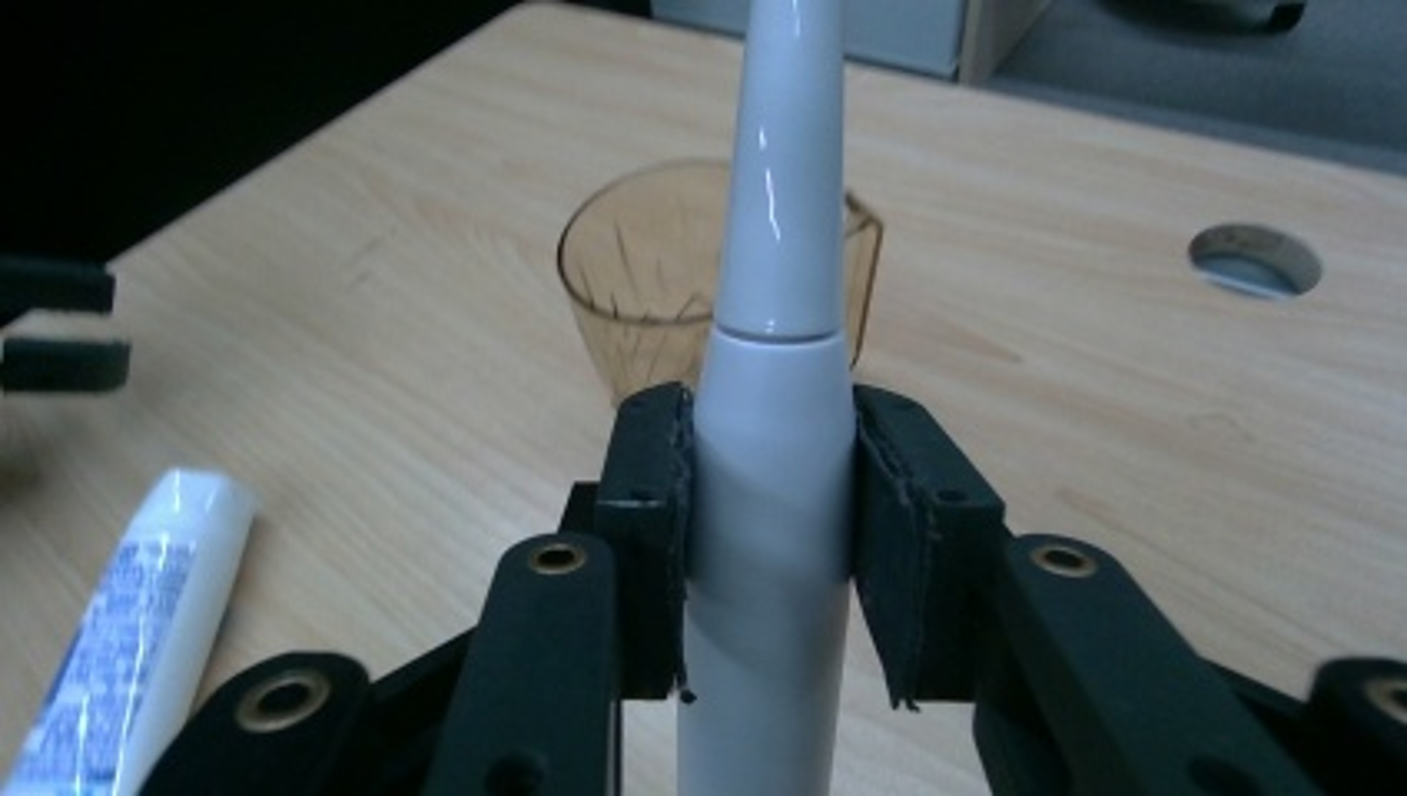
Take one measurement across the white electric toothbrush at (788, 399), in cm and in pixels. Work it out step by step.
Physical span ≈ 1.9 cm
Edge pixels: (699, 395), (851, 402)
Span in the image = √((851 - 699)² + (402 - 395)²) = 152 px
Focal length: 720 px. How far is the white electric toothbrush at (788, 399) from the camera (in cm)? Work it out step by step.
Distance = focal length × physical span / span in the image = 720 × 1.9 / 152 = 9.0 cm
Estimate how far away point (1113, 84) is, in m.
1.362
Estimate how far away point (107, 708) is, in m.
0.229
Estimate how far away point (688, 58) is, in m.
0.499
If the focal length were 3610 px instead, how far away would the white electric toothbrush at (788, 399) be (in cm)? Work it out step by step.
Distance = focal length × physical span / span in the image = 3610 × 1.9 / 152 = 45.1 cm
